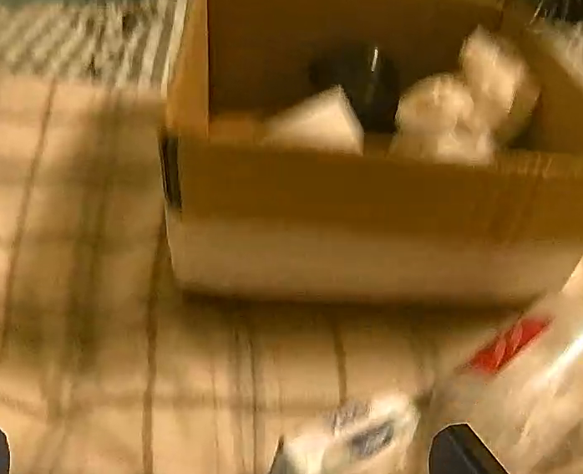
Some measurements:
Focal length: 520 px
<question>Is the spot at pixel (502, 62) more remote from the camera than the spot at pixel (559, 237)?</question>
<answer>Yes</answer>
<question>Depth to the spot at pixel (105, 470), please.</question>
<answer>0.181 m</answer>
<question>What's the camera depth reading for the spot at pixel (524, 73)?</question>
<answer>0.280 m</answer>
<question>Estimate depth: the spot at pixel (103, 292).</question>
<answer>0.249 m</answer>
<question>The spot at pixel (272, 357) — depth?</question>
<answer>0.228 m</answer>
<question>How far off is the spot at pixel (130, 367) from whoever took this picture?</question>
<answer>0.220 m</answer>
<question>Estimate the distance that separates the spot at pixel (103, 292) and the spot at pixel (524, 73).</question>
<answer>0.273 m</answer>
